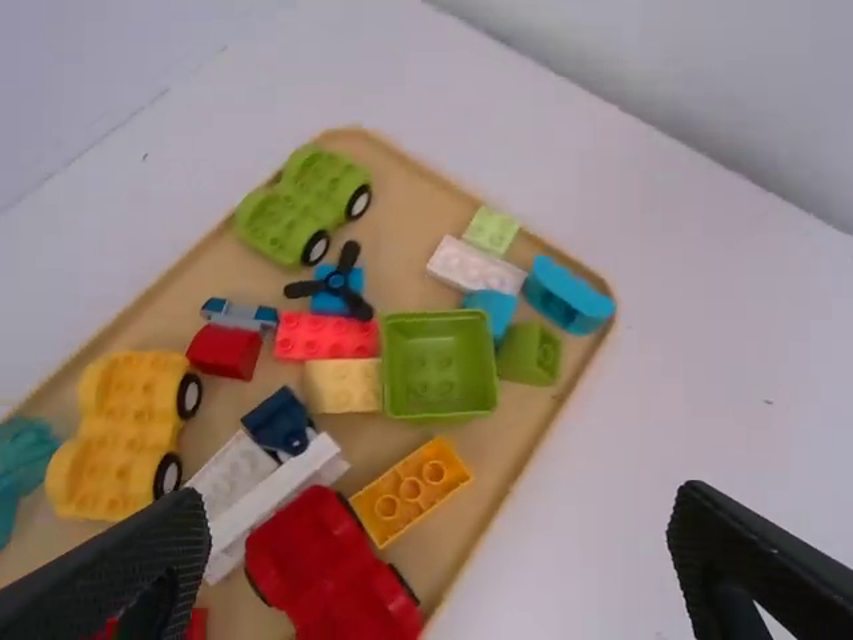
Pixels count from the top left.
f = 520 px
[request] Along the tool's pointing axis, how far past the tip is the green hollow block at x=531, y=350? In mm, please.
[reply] 220 mm
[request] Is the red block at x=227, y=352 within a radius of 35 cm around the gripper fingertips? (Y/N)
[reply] Y
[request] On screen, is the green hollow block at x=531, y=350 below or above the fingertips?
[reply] Above
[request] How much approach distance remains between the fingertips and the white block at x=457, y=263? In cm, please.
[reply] 28.2 cm
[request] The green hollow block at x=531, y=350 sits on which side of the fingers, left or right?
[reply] Right
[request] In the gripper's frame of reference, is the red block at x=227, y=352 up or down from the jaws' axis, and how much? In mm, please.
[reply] Down 79 mm
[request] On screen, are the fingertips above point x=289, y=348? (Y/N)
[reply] N
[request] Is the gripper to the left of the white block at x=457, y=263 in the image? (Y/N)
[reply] Y
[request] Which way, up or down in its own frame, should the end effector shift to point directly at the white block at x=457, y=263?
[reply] Down
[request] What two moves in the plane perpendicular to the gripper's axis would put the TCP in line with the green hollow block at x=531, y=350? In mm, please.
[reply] Right 58 mm, down 87 mm
